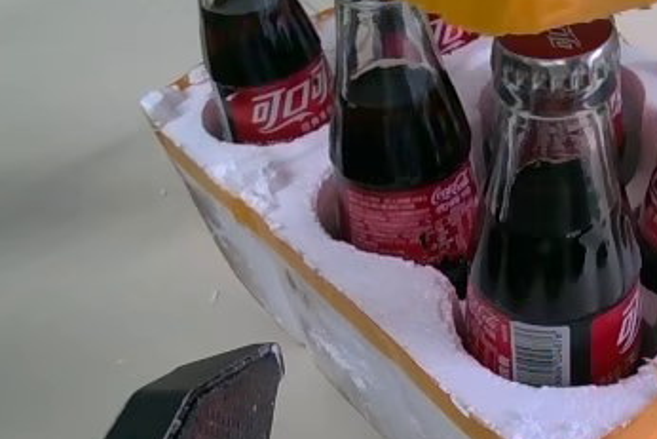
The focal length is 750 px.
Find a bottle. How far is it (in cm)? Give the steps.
Position in the image: (264, 61)
Endpoints: (202, 34), (304, 11)
Span in pixels = √((304 − 202)² + (34 − 11)²) = 105 px
Actual span ≈ 4.1 cm
Depth = focal length × actual span ÷ span in pixels = 750 × 4.1 ÷ 105 = 29.3 cm
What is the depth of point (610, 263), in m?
0.193
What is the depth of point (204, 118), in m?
0.325
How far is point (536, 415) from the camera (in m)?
0.195
